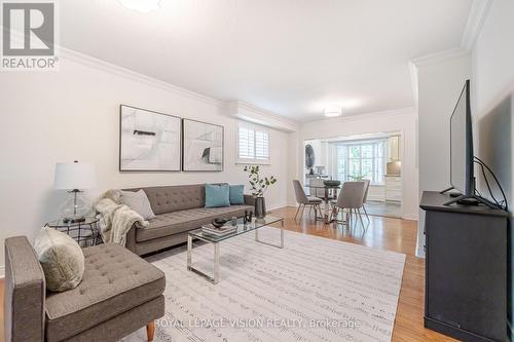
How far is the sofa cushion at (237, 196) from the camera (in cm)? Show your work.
Opposite edges: (236, 184), (236, 205)
Physical size ≈ 39.2 cm
Size in pixels = 205 - 184 = 21 px
Focal length ≈ 220 px
Depth = focal length · physical size / size in pixels = 220 · 39.2 / 21 = 410.7 cm
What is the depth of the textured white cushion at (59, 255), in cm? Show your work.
Opposite edges: (53, 228), (53, 291)
Physical size ≈ 35.6 cm
Size in pixels = 291 - 228 = 63 px
Depth = focal length · physical size / size in pixels = 220 · 35.6 / 63 = 124.3 cm
